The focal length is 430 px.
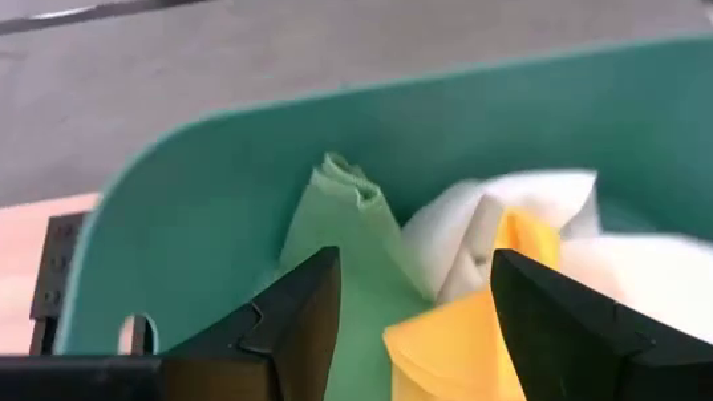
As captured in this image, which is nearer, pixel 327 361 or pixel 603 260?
pixel 327 361

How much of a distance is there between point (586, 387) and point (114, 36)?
1954 mm

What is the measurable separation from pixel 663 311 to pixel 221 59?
63.02 inches

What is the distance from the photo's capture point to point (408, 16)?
153.0cm

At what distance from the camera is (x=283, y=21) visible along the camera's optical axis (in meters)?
1.586

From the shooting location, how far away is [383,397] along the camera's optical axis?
21.2 cm

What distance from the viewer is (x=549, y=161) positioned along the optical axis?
196 millimetres

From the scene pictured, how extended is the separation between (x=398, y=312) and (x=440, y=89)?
0.109 meters

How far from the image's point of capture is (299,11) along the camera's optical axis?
5.258ft

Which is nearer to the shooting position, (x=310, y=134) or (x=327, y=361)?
(x=327, y=361)

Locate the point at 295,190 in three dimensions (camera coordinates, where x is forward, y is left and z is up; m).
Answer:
(0.203, 0.028, 0.005)

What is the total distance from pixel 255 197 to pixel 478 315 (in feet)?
0.360

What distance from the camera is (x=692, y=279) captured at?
14.7 cm

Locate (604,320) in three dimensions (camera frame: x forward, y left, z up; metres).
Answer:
(0.065, -0.039, -0.019)

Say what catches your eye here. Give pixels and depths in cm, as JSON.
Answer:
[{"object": "yellow cloth", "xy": [468, 349], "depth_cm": 15.6}, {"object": "white cloth", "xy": [555, 190], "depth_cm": 17.3}, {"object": "green cloth", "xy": [341, 235], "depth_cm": 19.4}]

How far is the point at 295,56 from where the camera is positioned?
4.936 feet

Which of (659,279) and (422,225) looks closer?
(659,279)

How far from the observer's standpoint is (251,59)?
1.518 metres
